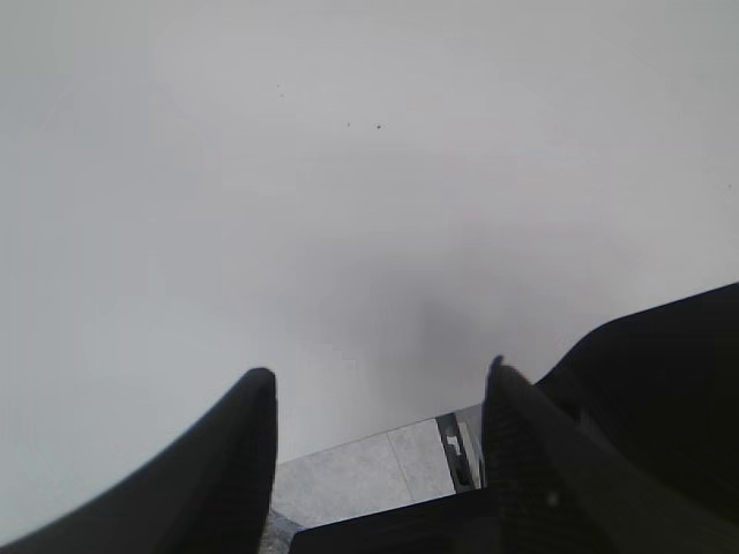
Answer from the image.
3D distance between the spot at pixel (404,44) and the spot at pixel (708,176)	0.163 metres.
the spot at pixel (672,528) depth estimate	0.065 metres.
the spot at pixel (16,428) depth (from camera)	0.312 metres.
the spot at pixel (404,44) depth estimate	0.273 metres.
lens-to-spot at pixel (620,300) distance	0.296 metres.
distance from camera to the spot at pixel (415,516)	0.309 metres.
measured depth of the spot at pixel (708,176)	0.284 metres.
